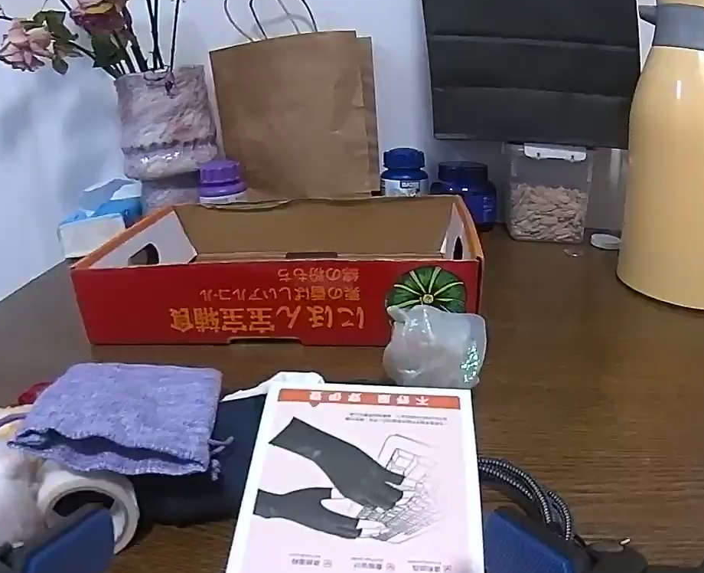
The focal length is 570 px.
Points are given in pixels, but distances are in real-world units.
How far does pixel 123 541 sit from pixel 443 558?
5.80 inches

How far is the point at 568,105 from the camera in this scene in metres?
0.61

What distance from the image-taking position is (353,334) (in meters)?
0.42

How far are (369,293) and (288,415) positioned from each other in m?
0.17

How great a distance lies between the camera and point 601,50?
1.887ft

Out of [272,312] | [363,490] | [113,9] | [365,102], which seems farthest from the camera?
[365,102]

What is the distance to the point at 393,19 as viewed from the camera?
2.329ft

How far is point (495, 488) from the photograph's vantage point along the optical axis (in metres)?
0.27

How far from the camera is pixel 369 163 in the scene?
727 mm

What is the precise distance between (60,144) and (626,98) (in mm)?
837

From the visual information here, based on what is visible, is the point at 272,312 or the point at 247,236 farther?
the point at 247,236

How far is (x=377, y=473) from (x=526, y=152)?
0.51 m

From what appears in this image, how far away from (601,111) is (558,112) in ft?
0.17

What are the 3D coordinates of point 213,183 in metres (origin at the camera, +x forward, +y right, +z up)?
(0.701, -0.173, 0.134)

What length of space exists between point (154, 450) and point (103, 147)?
29.58 inches

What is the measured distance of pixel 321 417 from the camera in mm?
244

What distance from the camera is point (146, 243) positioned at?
554mm

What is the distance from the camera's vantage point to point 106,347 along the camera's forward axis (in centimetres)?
44.6

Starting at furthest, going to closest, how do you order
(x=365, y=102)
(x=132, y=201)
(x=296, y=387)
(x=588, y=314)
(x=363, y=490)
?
(x=132, y=201), (x=365, y=102), (x=588, y=314), (x=296, y=387), (x=363, y=490)

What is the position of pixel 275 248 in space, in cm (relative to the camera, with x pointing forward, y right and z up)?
(64.0, -8.5, 4.3)

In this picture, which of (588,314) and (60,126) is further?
(60,126)

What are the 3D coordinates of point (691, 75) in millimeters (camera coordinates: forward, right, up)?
(428, 310, 204)
